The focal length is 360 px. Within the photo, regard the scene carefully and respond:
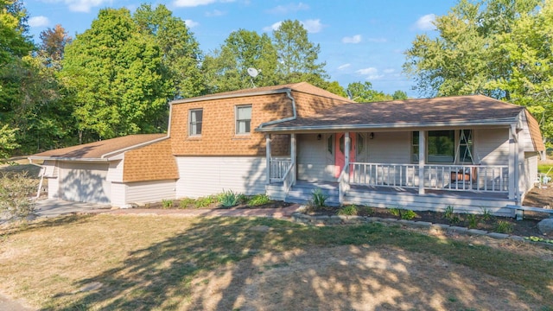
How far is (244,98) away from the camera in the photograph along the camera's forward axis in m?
14.6

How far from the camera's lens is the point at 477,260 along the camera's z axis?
608 cm

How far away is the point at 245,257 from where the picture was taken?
6.70 metres

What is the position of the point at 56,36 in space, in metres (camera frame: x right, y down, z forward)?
(-26.57, -14.35, 43.00)

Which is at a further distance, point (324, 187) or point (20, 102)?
point (20, 102)

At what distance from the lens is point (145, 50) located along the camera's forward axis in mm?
24641

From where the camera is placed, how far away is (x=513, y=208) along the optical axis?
28.8 feet

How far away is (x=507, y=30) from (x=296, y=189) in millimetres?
22245

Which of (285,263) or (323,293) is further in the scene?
(285,263)

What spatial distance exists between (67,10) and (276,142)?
2104 centimetres

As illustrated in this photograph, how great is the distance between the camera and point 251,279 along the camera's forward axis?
555 cm

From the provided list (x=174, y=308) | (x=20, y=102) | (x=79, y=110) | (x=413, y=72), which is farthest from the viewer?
(x=413, y=72)

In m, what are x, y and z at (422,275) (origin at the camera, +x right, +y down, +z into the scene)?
(2.26, 1.85, 5.49)

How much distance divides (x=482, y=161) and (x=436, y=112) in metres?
2.34

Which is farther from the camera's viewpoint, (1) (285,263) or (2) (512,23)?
(2) (512,23)

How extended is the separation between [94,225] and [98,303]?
246 inches

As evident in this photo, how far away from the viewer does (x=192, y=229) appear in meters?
9.40

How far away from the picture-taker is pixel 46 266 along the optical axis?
683 centimetres

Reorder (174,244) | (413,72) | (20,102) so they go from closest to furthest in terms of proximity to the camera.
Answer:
1. (174,244)
2. (20,102)
3. (413,72)

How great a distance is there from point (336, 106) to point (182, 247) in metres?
9.99

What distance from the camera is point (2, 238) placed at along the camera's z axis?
9.21 meters

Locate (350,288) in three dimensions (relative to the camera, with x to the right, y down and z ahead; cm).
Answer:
(106, 190, 510)

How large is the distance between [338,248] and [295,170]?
6148 millimetres
